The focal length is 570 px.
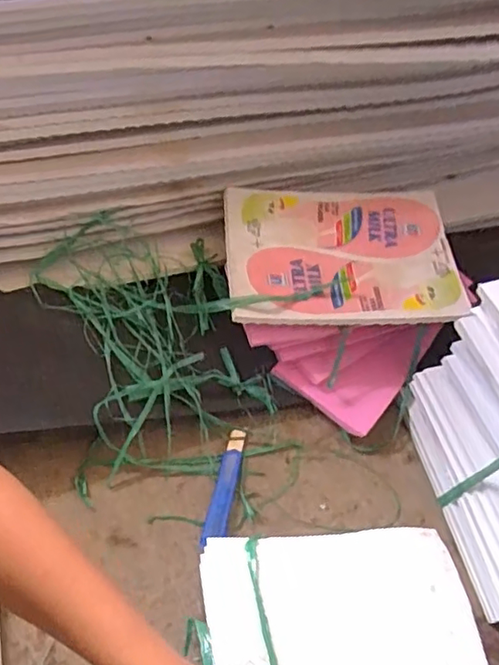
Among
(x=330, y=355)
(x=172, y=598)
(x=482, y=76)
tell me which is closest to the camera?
(x=172, y=598)

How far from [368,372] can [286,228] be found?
0.208 metres

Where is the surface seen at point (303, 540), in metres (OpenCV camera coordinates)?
(0.037, 0.158, 0.433)

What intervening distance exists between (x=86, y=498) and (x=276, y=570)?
280 mm

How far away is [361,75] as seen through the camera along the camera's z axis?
0.776m

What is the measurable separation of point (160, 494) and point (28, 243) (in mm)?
346

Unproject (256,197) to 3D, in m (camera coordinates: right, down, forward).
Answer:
(0.002, -0.169, 0.742)

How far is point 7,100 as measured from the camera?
2.130ft

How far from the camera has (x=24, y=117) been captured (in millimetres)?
669

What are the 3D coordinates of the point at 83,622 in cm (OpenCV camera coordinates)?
(-8.8, 15.1, 28.0)

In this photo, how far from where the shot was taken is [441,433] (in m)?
0.694

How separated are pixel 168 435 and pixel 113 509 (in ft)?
0.340

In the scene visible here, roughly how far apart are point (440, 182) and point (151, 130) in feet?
1.431

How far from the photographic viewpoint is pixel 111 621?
283 mm

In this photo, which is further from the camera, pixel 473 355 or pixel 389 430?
pixel 389 430

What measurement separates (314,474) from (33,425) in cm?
32.5

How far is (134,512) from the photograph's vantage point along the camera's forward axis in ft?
2.005

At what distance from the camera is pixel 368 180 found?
0.839m

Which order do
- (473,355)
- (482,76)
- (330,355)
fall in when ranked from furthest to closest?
(482,76)
(330,355)
(473,355)

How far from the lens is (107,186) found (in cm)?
69.5

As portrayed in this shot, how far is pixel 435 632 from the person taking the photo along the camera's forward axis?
0.410 meters

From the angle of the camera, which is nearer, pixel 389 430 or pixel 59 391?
pixel 59 391

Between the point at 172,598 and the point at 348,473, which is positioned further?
the point at 348,473
